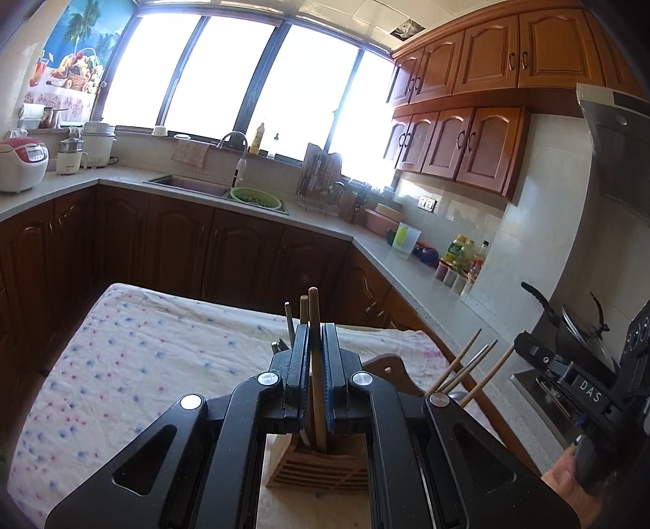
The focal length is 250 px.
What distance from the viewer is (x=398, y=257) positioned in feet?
3.962

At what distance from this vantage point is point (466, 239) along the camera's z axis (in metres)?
1.127

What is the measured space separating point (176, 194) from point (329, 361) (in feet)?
3.961

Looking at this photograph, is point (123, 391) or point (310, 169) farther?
point (310, 169)

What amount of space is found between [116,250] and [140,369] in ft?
3.796

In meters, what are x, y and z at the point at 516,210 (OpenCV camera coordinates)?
(0.768, -0.213, 0.696)

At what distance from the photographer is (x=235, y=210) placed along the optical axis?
1.135m

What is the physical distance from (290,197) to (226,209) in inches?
24.47

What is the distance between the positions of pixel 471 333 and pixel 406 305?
243 millimetres

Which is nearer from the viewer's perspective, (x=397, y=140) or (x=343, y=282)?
(x=343, y=282)

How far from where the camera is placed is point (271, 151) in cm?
163.6

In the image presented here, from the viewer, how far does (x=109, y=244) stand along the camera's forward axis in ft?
3.391

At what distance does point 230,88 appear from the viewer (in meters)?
1.451

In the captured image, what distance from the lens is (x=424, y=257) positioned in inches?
51.47

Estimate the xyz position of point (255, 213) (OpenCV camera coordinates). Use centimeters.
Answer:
(-27.2, -25.4, 116.2)

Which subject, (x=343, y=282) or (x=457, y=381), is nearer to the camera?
(x=457, y=381)

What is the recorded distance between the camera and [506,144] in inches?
27.17

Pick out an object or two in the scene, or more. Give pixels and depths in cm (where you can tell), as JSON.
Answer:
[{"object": "white dotted cloth", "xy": [142, 346], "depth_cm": 31.3}, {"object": "green colander", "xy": [256, 197], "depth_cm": 136.4}, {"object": "slatted wooden utensil holder", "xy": [321, 468], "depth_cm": 16.9}, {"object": "rice cooker", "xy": [20, 163]}, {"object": "pan", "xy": [569, 326]}, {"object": "wooden chopstick", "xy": [316, 366]}]
